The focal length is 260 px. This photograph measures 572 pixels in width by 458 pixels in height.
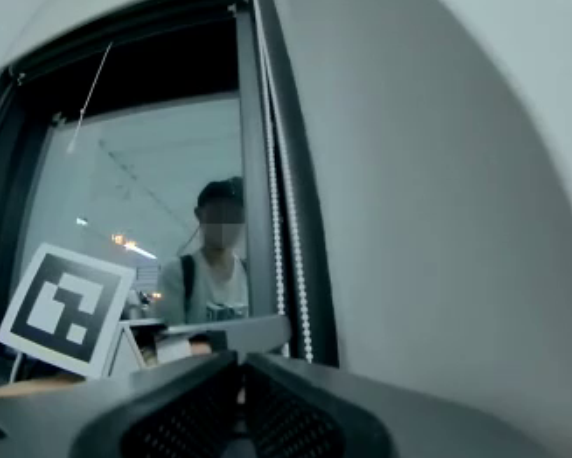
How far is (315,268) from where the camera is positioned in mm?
260

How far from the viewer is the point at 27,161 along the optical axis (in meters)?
0.51

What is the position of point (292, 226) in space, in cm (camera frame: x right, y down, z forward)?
(0.7, -0.3, 27.5)

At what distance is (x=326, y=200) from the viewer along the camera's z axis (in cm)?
26.2

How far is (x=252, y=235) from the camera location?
0.31 meters

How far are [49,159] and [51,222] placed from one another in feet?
0.70

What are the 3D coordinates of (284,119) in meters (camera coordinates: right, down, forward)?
(0.000, -0.137, 0.318)

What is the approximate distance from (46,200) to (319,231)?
0.76m

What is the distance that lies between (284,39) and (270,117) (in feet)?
0.50

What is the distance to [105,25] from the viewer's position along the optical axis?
44.4cm

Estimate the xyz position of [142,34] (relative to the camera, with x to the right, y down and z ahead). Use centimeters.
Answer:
(-31.7, -45.4, 46.4)

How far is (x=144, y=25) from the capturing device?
0.46 m

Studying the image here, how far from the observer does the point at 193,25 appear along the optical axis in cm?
46.9

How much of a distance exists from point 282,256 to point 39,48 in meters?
0.81

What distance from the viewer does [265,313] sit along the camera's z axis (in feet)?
0.93

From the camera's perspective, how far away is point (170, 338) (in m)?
0.14

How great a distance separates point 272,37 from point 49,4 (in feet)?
2.91
